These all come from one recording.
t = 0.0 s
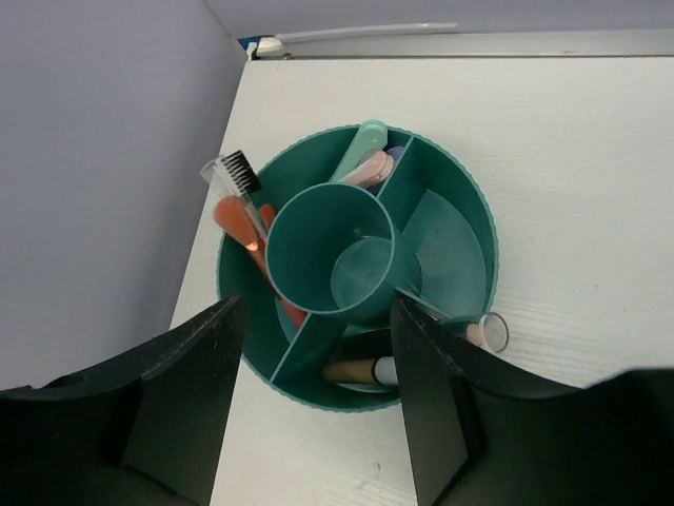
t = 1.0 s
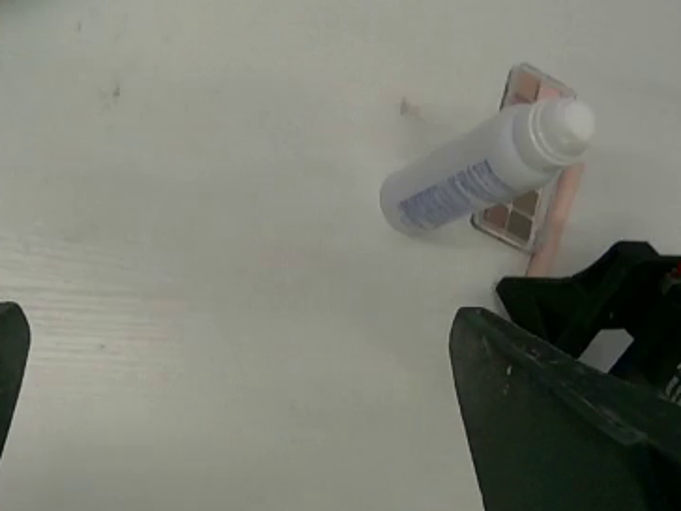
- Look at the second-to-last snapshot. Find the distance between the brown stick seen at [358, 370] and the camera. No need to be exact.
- 21cm
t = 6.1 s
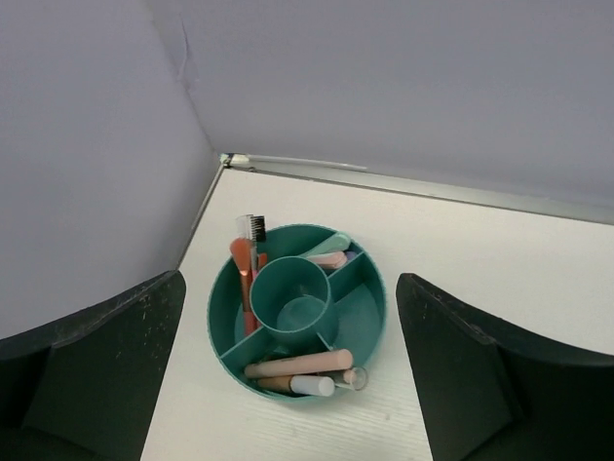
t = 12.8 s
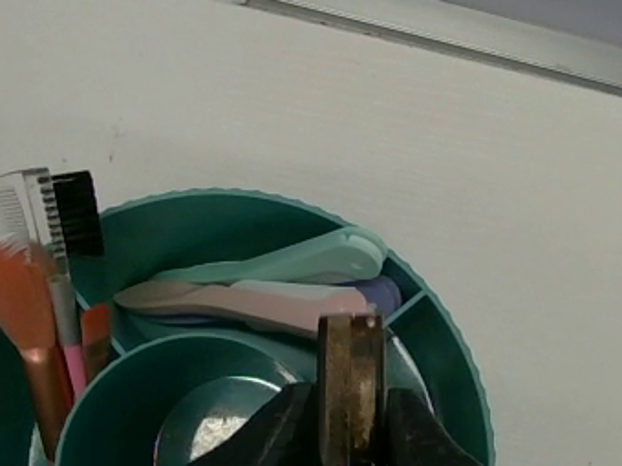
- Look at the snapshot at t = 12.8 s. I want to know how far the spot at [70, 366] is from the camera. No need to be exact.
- 19cm
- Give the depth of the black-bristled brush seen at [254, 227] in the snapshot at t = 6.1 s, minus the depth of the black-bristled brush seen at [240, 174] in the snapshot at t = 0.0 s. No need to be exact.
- 11cm
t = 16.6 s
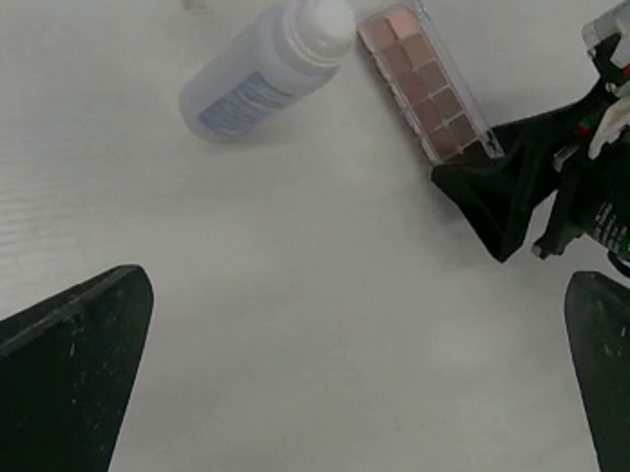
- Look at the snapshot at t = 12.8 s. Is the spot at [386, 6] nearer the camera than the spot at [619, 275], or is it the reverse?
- the spot at [619, 275]
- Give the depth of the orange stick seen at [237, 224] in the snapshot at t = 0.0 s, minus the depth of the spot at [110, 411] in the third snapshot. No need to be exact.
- 13cm
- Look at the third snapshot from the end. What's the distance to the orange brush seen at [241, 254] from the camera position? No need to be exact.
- 33cm
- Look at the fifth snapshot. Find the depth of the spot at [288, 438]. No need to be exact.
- 43cm
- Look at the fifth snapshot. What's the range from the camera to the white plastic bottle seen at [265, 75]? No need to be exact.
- 32cm
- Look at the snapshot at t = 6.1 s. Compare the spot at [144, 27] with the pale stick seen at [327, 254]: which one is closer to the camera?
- the pale stick seen at [327, 254]
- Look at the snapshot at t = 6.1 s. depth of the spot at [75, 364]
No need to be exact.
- 8cm
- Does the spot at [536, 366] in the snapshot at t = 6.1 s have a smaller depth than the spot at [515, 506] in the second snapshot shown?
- yes
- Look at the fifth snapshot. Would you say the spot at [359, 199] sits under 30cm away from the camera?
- no
